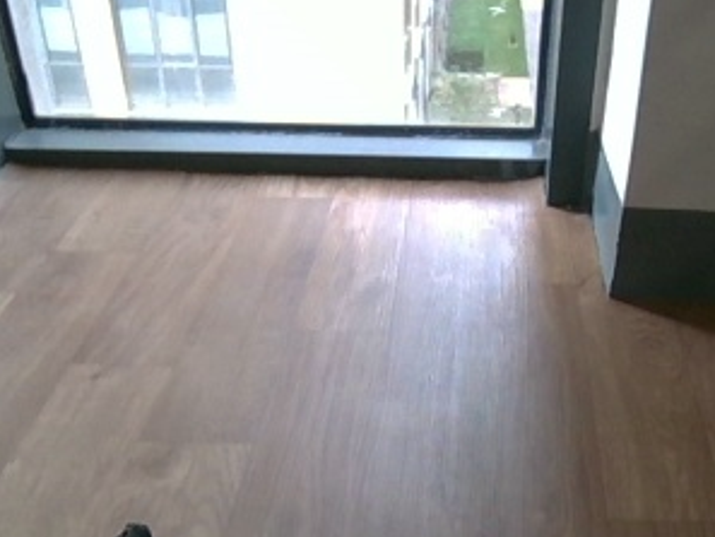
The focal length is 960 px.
Say the depth of pixel (677, 314). I need it in inches. Reply in plain English. Answer: 42.1 inches from the camera.
Find the distance between pixel (489, 381) and the camera. I need it in inches. Reply in plain English. Answer: 38.0 inches, roughly.
Pixel (513, 109) and pixel (680, 102): which of them is farther from the lens? Reply in plain English. Answer: The more distant is pixel (513, 109).
Find the distance between pixel (429, 410) and the camera. I need it in inches. Reply in plain English. Answer: That's 36.5 inches.
Looking at this photo, what's the depth of pixel (564, 319) (inches)? Reply in plain English. Answer: It's about 42.2 inches away.
What's the depth of pixel (333, 516) in this frame (inches)? Reply in plain English. Answer: Approximately 31.5 inches.
How far is pixel (489, 381) away from pixel (677, 314) (inches)? Reply in plain English. Answer: I'd say 10.3 inches.
